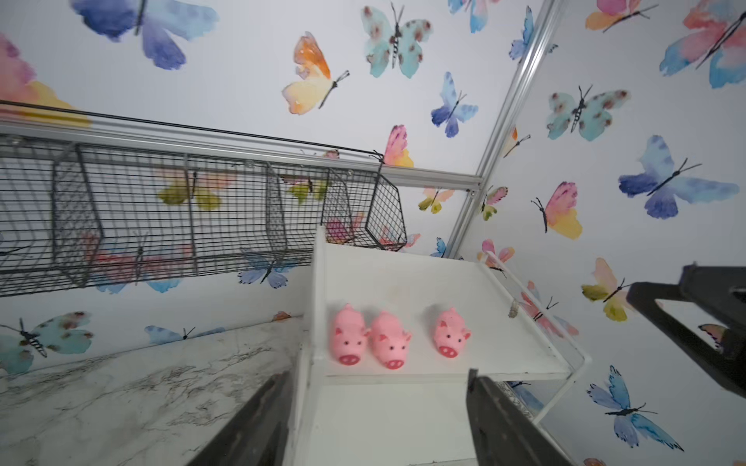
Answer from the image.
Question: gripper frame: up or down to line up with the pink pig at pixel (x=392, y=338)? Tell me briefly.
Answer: You'd move down.

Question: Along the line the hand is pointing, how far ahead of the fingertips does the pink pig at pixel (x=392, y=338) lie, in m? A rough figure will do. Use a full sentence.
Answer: The pink pig at pixel (x=392, y=338) lies ahead of the gripper tips, along the gripper axis, by 0.10 meters.

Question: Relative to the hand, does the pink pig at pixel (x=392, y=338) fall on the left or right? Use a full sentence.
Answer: To line up with the pink pig at pixel (x=392, y=338), the gripper must shift right.

